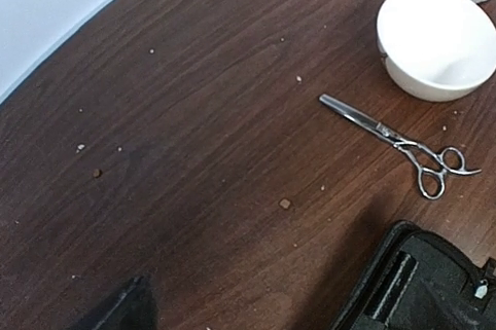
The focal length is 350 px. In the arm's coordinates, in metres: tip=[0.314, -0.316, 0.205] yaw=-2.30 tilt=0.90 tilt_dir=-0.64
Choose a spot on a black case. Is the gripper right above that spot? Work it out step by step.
Black case: pixel (421, 301)
Spot straight below the gripper: (310, 289)
Gap right in the picture ≈ 0.041 m
Gap up in the picture ≈ -0.002 m
Picture right, in the arm's axes = (cos(yaw), sin(yaw)) = (cos(-2.30), sin(-2.30)) = (-0.666, -0.746)
Picture up, in the arm's axes = (-sin(yaw), cos(yaw)) = (0.746, -0.666)
Move = gap right × picture right + gap up × picture up = 0.041 × (-0.666, -0.746) + (-0.002) × (0.746, -0.666) = (-0.029, -0.029) m
New position = tip + move = (0.314, -0.316) + (-0.029, -0.029) = (0.285, -0.345) m
Distance to move = √((-0.029)² + (-0.029)²) = 0.041 m
Lined up (within 0.02 m)? 0.041 ≥ 0.02, so no
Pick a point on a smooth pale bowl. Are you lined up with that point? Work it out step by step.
Smooth pale bowl: pixel (437, 39)
Spot straight below the gripper: (310, 289)
Gap right in the picture ≈ 0.140 m
Gap up in the picture ≈ 0.229 m
Picture right, in the arm's axes = (cos(yaw), sin(yaw)) = (cos(-2.30), sin(-2.30)) = (-0.666, -0.746)
Picture up, in the arm's axes = (-sin(yaw), cos(yaw)) = (0.746, -0.666)
Move = gap right × picture right + gap up × picture up = 0.140 × (-0.666, -0.746) + 0.229 × (0.746, -0.666) = (0.078, -0.257) m
New position = tip + move = (0.314, -0.316) + (0.078, -0.257) = (0.392, -0.573) m
Distance to move = √(0.078² + (-0.257)²) = 0.269 m
Lined up (within 0.02 m)? 0.269 ≥ 0.02, so no
